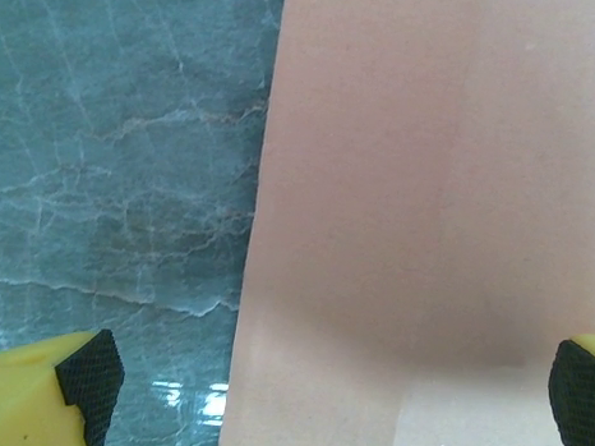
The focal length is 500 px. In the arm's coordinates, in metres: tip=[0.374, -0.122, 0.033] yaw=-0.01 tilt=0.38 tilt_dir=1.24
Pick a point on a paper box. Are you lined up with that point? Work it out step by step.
Paper box: pixel (464, 146)
Going straight down, the gripper lands at: (331, 338)
Offset right in the image ≈ 0.028 m
Offset up in the image ≈ 0.038 m
Image right, in the arm's axes = (cos(yaw), sin(yaw)) = (cos(-0.01), sin(-0.01)) = (1.000, -0.010)
Image up, in the arm's axes = (-sin(yaw), cos(yaw)) = (0.010, 1.000)
Move = offset right × image right + offset up × image up = 0.028 × (1.000, -0.010) + 0.038 × (0.010, 1.000) = (0.028, 0.038) m
New position = tip + move = (0.374, -0.122) + (0.028, 0.038) = (0.402, -0.084) m
Distance to move = √(0.028² + 0.038²) = 0.047 m
Lined up (within 0.02 m)? 0.047 ≥ 0.02, so no
